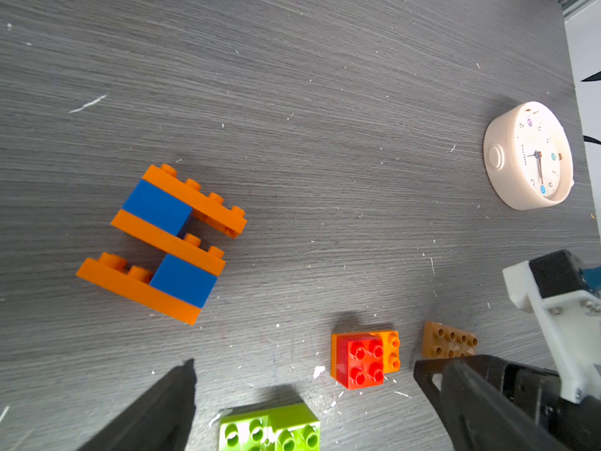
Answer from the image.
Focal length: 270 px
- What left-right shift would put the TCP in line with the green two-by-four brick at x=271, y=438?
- 2.6 cm left
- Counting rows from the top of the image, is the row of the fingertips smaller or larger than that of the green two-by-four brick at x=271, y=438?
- smaller
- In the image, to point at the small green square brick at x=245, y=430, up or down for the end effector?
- down
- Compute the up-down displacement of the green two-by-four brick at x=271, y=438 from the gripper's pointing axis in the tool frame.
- 10.4 cm down
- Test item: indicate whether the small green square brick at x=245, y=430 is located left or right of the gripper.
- left
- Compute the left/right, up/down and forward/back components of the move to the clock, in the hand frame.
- 27.2 cm right; 2.4 cm up; 28.3 cm forward
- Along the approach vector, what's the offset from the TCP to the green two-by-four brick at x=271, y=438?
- 3.7 cm
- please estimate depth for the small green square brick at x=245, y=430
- 17.9 cm
